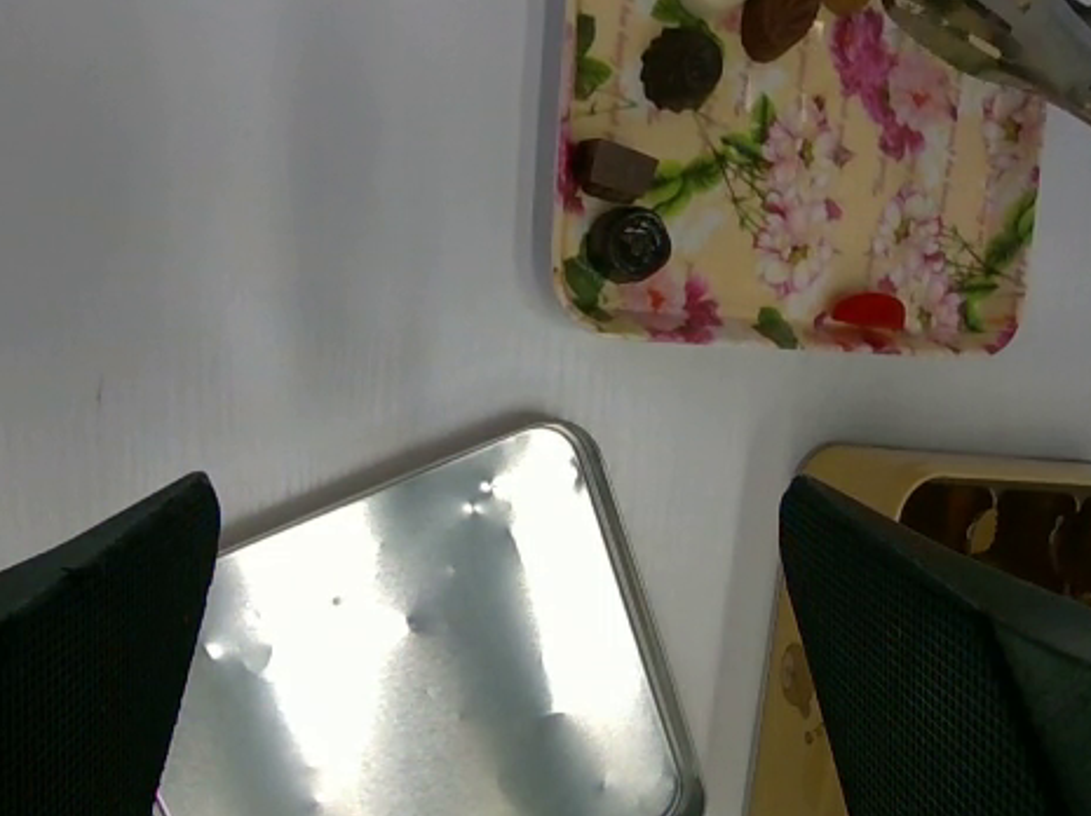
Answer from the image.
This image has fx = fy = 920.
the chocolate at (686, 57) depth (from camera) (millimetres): 324
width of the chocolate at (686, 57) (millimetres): 29
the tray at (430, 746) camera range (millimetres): 329
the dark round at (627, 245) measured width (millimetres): 29
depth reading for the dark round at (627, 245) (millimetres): 318
